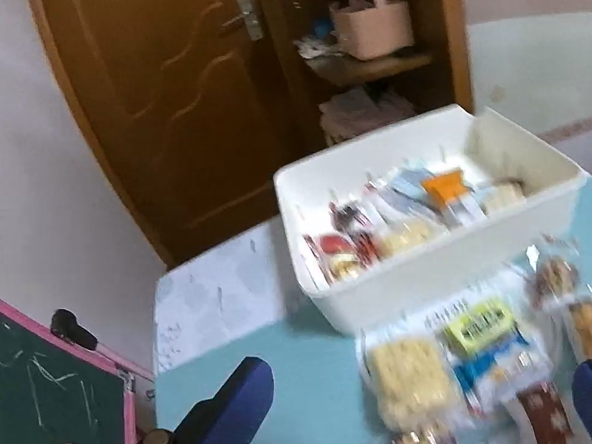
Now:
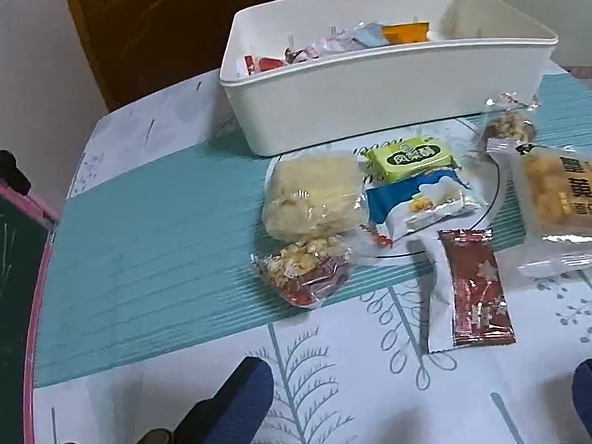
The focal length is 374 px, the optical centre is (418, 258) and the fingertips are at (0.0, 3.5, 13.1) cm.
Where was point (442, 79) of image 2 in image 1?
[492, 244]
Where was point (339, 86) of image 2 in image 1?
[408, 277]
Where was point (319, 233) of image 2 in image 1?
[427, 418]
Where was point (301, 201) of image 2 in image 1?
[409, 399]
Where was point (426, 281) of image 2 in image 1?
[513, 434]
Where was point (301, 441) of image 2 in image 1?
out of view
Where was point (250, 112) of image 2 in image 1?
[334, 308]
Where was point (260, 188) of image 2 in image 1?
[355, 369]
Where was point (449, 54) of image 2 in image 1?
[496, 228]
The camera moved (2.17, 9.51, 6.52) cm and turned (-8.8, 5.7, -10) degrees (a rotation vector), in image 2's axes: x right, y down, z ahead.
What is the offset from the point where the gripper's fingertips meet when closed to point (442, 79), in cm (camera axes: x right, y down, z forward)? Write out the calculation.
Same point in image 1: (492, 244)
Lens distortion: too large to triangulate
Depth ~ 29.8 cm
Right of the camera ~ 2.1 cm
Down from the camera ~ -15.5 cm
From the fingertips = (right, down, depth) - fingertips = (2.1, -15.5, 29.8) - (0.0, 3.5, 13.1) = (2.1, -19.0, 16.7) cm
Is that point where the fingertips would close? no
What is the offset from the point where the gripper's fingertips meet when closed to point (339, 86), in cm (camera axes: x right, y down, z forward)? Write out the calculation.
Same point in image 1: (408, 277)
Lens distortion: too large to triangulate
Depth ~ 27.0 cm
Right of the camera ~ -6.3 cm
Down from the camera ~ -13.6 cm
From the fingertips = (right, down, depth) - fingertips = (-6.3, -13.6, 27.0) - (0.0, 3.5, 13.1) = (-6.3, -17.1, 13.9) cm
Is that point where the fingertips would close? no
